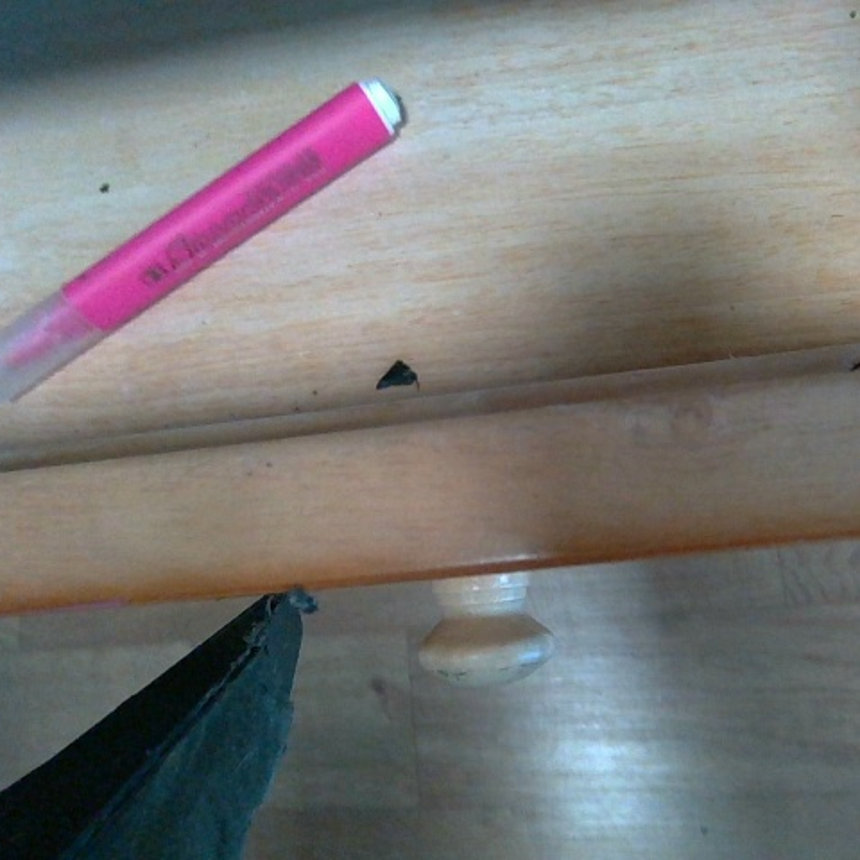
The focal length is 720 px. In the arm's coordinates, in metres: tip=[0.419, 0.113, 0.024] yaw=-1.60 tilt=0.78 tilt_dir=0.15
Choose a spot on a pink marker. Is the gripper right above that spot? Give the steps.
Pink marker: at (187, 233)
Going straight down, the gripper lands at: (627, 613)
Error right in the image: about -0.105 m
Error up in the image: about 0.092 m
Image right, in the arm's axes = (cos(yaw), sin(yaw)) = (cos(-1.60), sin(-1.60)) = (-0.029, -1.000)
Image up, in the arm's axes = (-sin(yaw), cos(yaw)) = (1.000, -0.029)
Move = error right * image right + error up * image up = -0.105 * (-0.029, -1.000) + 0.092 * (1.000, -0.029) = (0.095, 0.102) m
Goal = tip + move = (0.419, 0.113) + (0.095, 0.102) = (0.514, 0.215) m
Distance to move = sqrt(0.095^2 + 0.102^2) = 0.139 m
Lined up (within 0.02 m)? 0.139 >= 0.02, so no
